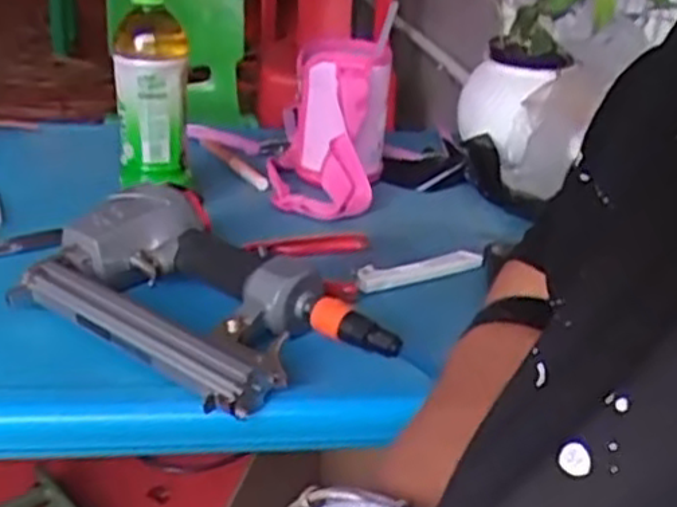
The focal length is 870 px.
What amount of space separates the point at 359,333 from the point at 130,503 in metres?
0.691

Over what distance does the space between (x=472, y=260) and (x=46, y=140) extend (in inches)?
21.44

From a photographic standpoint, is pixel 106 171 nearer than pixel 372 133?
No

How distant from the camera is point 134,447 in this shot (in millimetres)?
538

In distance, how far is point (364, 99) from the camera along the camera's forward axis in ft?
2.756

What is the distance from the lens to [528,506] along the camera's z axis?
157 mm

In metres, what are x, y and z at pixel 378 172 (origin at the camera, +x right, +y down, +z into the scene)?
(0.042, -0.085, 0.908)

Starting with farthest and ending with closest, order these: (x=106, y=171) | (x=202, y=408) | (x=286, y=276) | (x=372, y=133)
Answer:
(x=106, y=171) → (x=372, y=133) → (x=286, y=276) → (x=202, y=408)

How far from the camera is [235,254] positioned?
0.688m

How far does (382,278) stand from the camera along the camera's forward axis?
699mm

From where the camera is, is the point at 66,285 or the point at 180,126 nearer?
the point at 66,285

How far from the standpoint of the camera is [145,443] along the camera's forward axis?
538mm

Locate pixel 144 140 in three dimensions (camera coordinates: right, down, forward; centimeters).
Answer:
(-17.5, -10.3, 78.7)

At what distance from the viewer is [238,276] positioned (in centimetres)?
67.5

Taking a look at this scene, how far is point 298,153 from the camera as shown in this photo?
36.06 inches

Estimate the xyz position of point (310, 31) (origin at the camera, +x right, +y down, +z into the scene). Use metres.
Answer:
(-0.068, -0.549, 2.152)

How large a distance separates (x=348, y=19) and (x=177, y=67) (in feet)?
5.771

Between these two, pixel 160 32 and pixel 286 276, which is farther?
pixel 160 32

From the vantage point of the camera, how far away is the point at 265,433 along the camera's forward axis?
1.772ft

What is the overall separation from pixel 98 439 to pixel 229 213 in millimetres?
340

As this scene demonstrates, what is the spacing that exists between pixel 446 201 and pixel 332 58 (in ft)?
0.608

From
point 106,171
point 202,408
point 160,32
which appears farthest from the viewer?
point 106,171

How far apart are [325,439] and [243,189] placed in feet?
1.279
